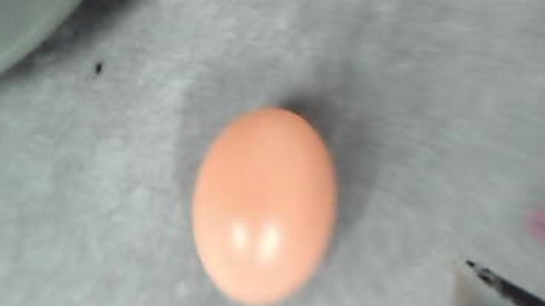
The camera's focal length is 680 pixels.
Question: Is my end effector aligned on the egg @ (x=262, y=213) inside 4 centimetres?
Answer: yep

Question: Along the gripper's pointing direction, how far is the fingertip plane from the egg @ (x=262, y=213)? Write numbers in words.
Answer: six centimetres

